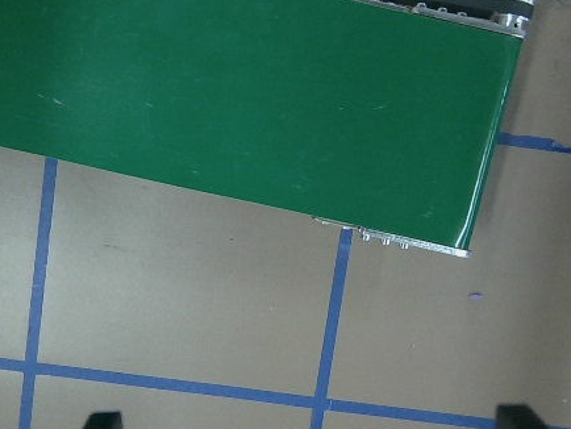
lens-to-point (391, 304) distance (cm)	51.3
closer to viewer point (23, 415) vs point (391, 225)	point (391, 225)
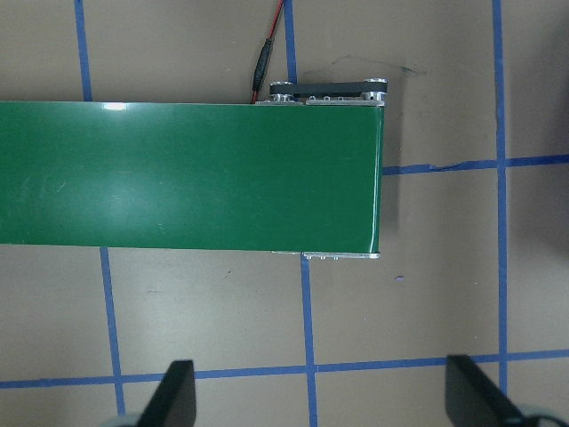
lens-to-point (497, 331) distance (cm)	50.8
closer to viewer point (493, 410) vs point (260, 78)	point (493, 410)
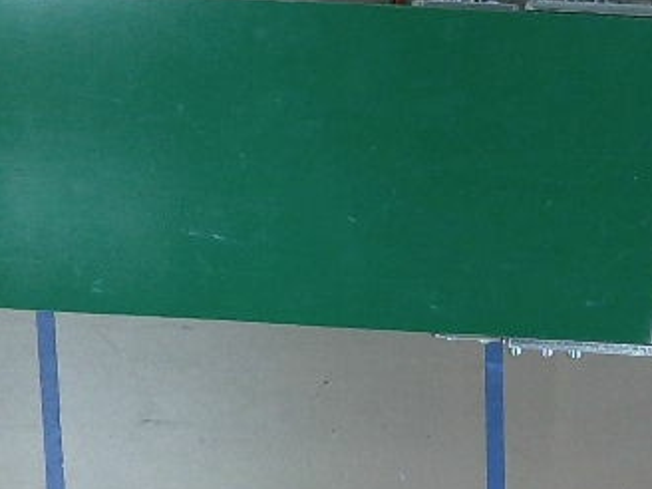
lens-to-point (356, 430) distance (cm)	50.6
closer to viewer point (466, 354) vs point (319, 124)	point (319, 124)
